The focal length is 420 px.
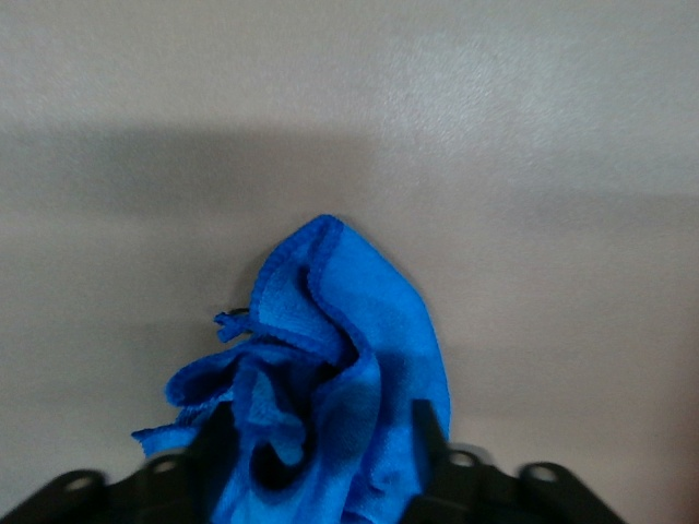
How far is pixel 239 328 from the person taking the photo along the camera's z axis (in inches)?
6.55

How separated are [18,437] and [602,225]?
0.28 meters

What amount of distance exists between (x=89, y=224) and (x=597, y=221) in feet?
0.67

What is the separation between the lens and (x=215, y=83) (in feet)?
0.50

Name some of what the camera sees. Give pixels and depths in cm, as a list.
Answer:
- cloth [329, 348]: 15.3 cm

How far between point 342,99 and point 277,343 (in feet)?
0.31

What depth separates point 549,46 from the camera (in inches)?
6.02

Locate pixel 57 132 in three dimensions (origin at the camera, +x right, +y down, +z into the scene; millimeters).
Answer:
(-109, -49, 155)

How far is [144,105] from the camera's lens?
0.505 ft

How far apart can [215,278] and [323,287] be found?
49 millimetres

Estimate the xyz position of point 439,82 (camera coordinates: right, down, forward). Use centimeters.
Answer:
(3.2, -6.7, 15.5)

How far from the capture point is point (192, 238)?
0.554ft

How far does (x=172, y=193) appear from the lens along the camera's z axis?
6.43 inches

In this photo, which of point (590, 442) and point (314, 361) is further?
point (590, 442)

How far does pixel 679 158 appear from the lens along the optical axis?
0.547 ft

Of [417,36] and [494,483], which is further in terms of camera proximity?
[417,36]

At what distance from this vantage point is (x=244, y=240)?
0.17 meters

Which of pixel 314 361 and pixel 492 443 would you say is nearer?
pixel 314 361
